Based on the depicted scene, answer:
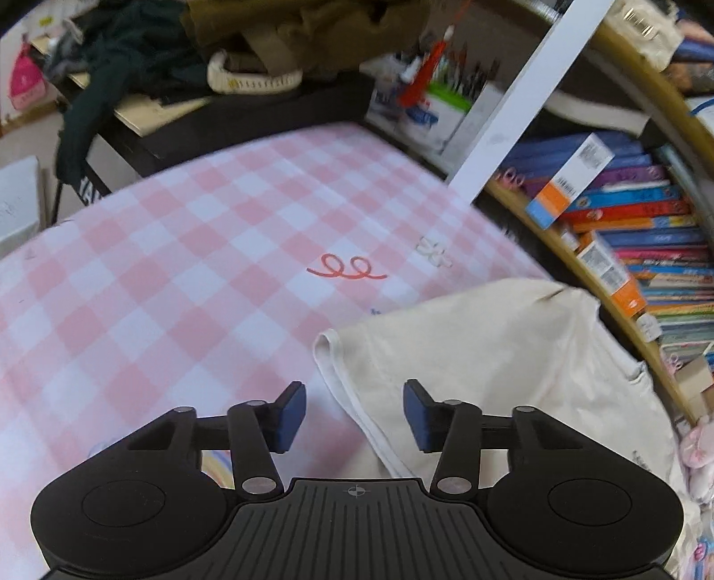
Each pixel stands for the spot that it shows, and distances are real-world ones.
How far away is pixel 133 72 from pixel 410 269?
1.164 feet

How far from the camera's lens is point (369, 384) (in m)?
0.192

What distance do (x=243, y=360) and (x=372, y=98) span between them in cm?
49.3

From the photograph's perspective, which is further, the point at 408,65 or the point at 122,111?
the point at 408,65

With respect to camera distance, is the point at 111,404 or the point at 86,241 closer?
the point at 111,404

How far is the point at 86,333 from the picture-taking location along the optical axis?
0.465 ft

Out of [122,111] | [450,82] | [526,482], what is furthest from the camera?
[450,82]

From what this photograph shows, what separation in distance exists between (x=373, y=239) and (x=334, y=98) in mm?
229

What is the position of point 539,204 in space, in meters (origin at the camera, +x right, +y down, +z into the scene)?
(0.237, -0.135, 0.376)

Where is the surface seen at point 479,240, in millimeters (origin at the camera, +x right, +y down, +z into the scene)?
(140, -77, 364)

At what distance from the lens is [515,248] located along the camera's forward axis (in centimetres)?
39.5

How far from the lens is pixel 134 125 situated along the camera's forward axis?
0.236 metres

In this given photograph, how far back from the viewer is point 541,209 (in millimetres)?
377

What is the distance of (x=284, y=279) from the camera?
222 mm

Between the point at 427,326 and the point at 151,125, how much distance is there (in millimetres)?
314

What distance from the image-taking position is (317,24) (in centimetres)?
24.3

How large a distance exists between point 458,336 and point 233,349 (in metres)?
0.155

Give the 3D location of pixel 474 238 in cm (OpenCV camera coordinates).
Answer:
(13.3, -7.9, 36.1)

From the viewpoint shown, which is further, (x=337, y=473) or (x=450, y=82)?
(x=450, y=82)

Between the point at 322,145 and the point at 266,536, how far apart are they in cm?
38.3

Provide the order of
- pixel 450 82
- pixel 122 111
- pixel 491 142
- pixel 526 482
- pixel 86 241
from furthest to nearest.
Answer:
1. pixel 450 82
2. pixel 491 142
3. pixel 122 111
4. pixel 86 241
5. pixel 526 482

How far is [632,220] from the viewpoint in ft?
1.175

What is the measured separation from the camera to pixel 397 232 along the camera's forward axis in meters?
0.305
